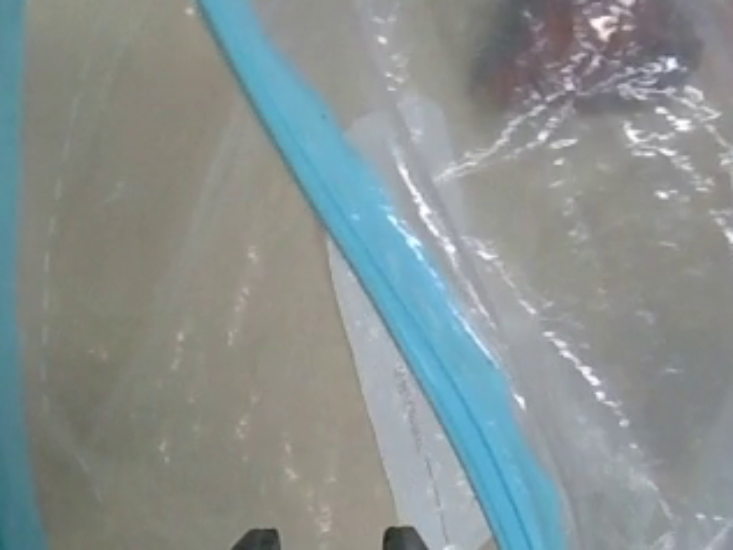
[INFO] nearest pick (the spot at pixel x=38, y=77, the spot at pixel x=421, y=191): spot at pixel x=38, y=77
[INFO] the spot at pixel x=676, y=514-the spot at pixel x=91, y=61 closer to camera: spot at pixel x=91, y=61
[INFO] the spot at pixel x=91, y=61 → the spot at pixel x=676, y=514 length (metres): 0.18
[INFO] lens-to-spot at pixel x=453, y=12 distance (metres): 0.22
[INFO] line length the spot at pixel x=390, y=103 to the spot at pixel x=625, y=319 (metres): 0.08
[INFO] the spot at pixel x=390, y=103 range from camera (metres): 0.21
